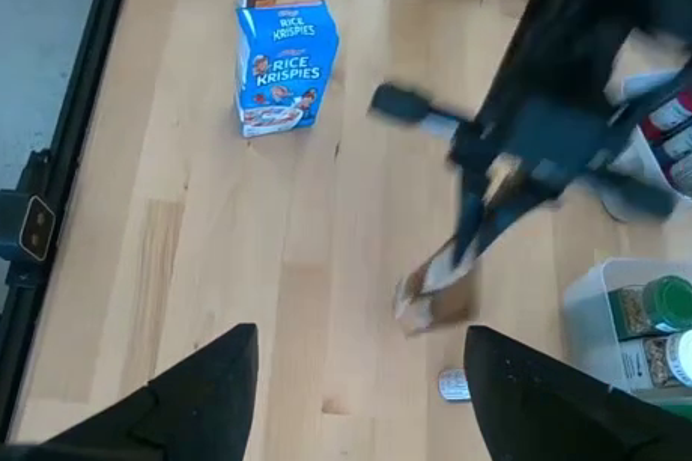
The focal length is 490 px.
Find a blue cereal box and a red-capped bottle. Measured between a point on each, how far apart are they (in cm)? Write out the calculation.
Blue cereal box: at (288, 32), depth: about 36.8 cm
Red-capped bottle: at (689, 103), depth: about 51.1 cm
Gap across the image: about 41.5 cm
Depth gap = 51.1 - 36.8 = 14.3 cm
Distance = sqrt(gap across the image^2 + depth gap^2) = sqrt(41.5^2 + 14.3^2) = 43.9 cm
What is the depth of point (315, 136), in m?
0.49
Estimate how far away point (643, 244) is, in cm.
53.3
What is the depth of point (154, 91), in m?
0.47
